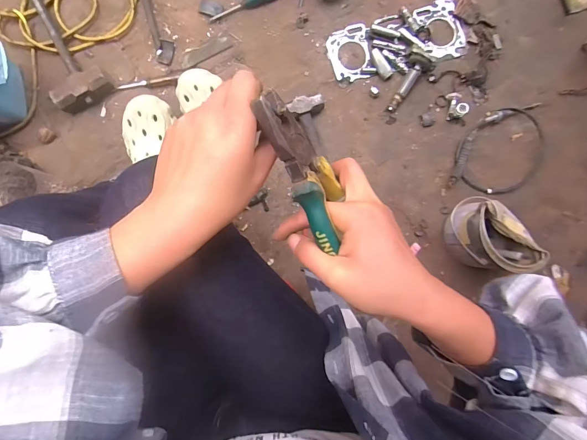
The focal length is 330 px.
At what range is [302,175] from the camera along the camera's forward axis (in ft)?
0.83

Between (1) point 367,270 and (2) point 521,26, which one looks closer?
(1) point 367,270

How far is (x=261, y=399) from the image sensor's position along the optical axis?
0.38 metres

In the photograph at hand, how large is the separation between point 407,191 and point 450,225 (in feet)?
0.41

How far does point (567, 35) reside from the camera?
77.8cm

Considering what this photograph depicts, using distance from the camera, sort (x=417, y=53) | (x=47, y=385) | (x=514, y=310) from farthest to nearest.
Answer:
(x=417, y=53), (x=514, y=310), (x=47, y=385)

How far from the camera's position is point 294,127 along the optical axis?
0.843ft

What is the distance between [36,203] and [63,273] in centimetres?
14.8

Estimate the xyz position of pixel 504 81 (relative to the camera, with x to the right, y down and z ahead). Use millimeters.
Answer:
(495, -325, 787)

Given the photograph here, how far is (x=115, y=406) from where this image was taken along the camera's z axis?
22.6 centimetres

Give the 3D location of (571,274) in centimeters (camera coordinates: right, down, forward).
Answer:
(66.3, 12.9, 81.0)

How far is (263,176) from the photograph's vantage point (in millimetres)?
265

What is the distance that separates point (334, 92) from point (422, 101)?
210 millimetres

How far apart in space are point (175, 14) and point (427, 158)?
2.240 feet

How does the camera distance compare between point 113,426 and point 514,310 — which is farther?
point 514,310

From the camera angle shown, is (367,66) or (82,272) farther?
(367,66)

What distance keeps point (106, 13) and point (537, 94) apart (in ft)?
3.34

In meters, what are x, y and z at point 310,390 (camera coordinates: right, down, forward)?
(0.019, 0.200, 0.395)

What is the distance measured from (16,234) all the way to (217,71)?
0.65m

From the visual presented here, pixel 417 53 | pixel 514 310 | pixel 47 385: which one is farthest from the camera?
pixel 417 53

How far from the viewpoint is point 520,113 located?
0.77m

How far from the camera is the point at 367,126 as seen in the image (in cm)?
79.3

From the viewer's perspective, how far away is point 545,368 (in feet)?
0.85
